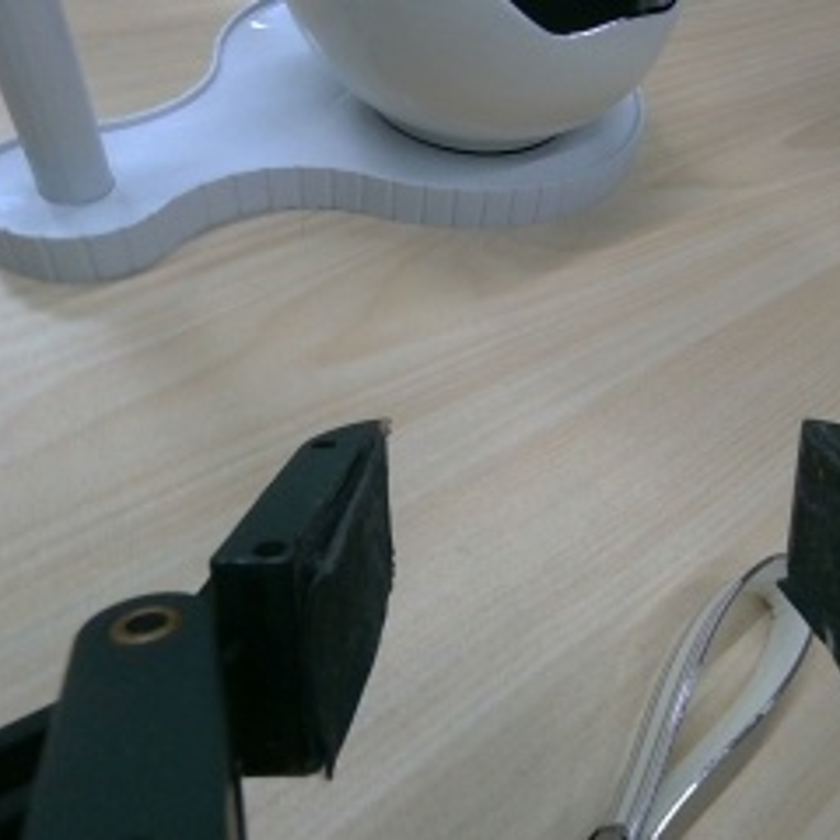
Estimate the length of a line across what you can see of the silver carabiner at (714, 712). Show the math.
True size ≈ 2.2 cm
Edges: (661, 680), (751, 734)
Apparent size = √((751 - 661)² + (734 - 680)²) = 105 px
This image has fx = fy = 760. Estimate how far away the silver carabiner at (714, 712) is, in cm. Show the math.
Distance = focal length × true size / apparent size = 760 × 2.2 / 105 = 15.9 cm
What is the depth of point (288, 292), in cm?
22.6
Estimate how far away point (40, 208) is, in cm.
21.1
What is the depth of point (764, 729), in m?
0.164
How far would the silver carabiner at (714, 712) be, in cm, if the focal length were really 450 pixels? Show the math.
Distance = focal length × true size / apparent size = 450 × 2.2 / 105 = 9.4 cm
